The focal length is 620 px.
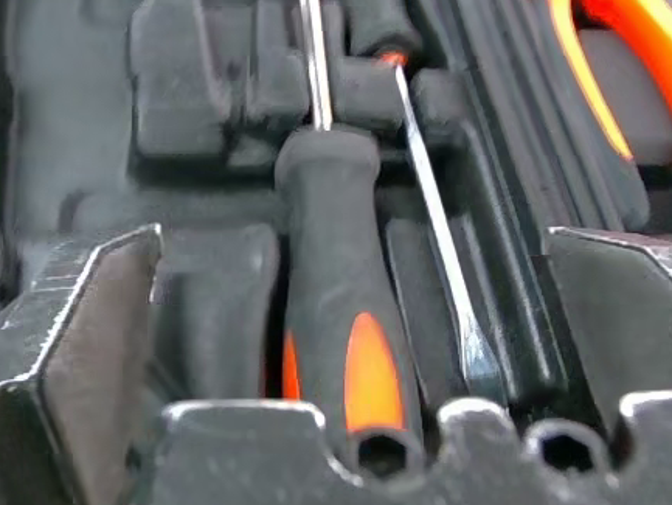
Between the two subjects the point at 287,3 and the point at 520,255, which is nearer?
the point at 520,255

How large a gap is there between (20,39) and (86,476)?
0.141m

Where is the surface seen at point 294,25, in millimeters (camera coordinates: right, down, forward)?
(-11, -61, 162)

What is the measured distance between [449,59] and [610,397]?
0.343ft

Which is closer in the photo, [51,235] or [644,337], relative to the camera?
[644,337]

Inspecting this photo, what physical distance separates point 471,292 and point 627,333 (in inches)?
2.32

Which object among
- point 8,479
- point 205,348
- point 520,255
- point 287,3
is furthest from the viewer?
point 287,3

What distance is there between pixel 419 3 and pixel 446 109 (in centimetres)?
3.8

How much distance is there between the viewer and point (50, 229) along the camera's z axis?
0.137 m

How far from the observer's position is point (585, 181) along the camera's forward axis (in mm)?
145

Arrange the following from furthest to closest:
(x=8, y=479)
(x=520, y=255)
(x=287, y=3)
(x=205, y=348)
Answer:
(x=287, y=3)
(x=520, y=255)
(x=205, y=348)
(x=8, y=479)

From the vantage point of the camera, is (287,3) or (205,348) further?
(287,3)

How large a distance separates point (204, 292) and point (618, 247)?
7.6cm

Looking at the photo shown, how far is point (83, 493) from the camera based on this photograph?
0.065m

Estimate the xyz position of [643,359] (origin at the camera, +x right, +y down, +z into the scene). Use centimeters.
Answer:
(3.8, 1.3, 7.7)

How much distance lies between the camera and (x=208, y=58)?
0.491 feet

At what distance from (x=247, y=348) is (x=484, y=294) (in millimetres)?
55

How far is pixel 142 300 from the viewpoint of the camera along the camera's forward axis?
93mm

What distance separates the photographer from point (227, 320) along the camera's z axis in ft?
0.397

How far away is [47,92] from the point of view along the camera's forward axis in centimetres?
15.6

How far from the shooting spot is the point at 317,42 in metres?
0.159

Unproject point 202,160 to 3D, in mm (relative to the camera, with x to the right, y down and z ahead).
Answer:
(-31, -22, 143)

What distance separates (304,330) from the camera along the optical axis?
12.2cm
